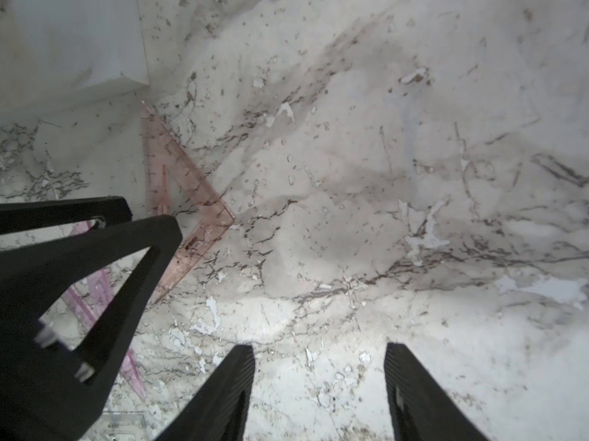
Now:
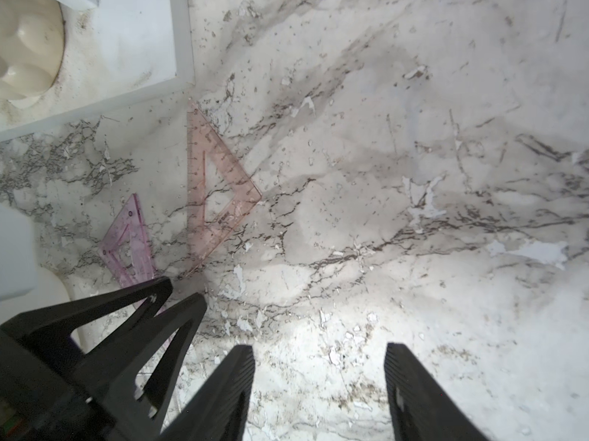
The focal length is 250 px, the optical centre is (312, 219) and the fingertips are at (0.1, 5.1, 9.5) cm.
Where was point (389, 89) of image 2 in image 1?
[382, 96]
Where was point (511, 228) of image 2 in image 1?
[524, 262]
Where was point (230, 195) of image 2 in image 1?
[198, 218]
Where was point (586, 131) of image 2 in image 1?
out of view
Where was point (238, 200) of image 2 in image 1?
[207, 224]
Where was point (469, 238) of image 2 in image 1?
[476, 272]
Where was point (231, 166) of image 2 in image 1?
[197, 184]
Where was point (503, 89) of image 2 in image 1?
[518, 99]
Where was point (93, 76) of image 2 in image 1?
[20, 73]
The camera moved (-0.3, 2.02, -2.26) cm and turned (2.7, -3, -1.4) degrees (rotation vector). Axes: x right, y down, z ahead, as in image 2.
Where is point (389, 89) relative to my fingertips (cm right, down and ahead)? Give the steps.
Same point in image 1: (382, 96)
Lens distortion: small, but non-square pixels can throw off triangulation
Depth by eye: about 13.6 cm
Right of the camera: about 4.2 cm
Down from the camera: about -6.6 cm
Offset = (right, down, depth) - fingertips = (4.2, -6.6, 13.6) - (0.1, 5.1, 9.5) = (4.1, -11.7, 4.1) cm
Between the fingers? no
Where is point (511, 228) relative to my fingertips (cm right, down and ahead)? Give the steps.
Same point in image 1: (524, 262)
Lens distortion: small
Corrected for the turn = (524, 262) rotated by (-2.7, 3, 1.4) degrees = (549, 282)
Disparity in y = 282 - 228 = 54 px
Pixels from centre = 282 - 219 = 63 px
Depth = (focal length * move down - pixels from centre * move ahead) / disparity = (250 * 2.02 - 63 * (-2.26)) / 54 = (505 - (-142.38)) / 54 = 647.38 / 54 = 12.0 cm
Right of the camera = (x - centre x) * depth / focal length = (511 - 312) * 12.0 / 250 = 9.6 cm
Down from the camera = (y - centre y) * depth / focal length = (228 - 219) * 12.0 / 250 = 0.4 cm
Offset = (right, down, depth) - fingertips = (9.6, 0.4, 12.0) - (0.1, 5.1, 9.5) = (9.5, -4.7, 2.5) cm
Between the fingers? no
